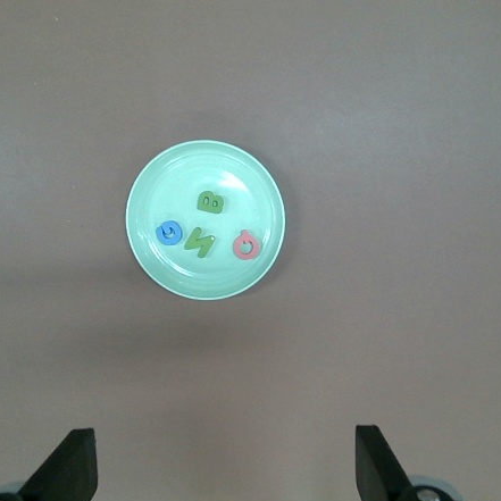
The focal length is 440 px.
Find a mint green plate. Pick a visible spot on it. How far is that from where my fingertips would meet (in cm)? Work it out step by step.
Where the fingertips would meet: pixel (225, 434), depth ≈ 16.4 cm
Mint green plate: pixel (205, 210), depth ≈ 56.6 cm
Forward = object depth − fingertip depth = 56.6 − 16.4 = 40.2 cm
Right of the fingertips ≈ -5.3 cm
Down from the fingertips ≈ -14.2 cm
Straight-line distance = √(forward² + right² + down²) = √(40.2² + (-5.3)² + (-14.2)²) = 43.0 cm
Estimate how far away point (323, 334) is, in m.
0.60
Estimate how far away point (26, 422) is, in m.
0.63
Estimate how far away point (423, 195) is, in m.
0.56
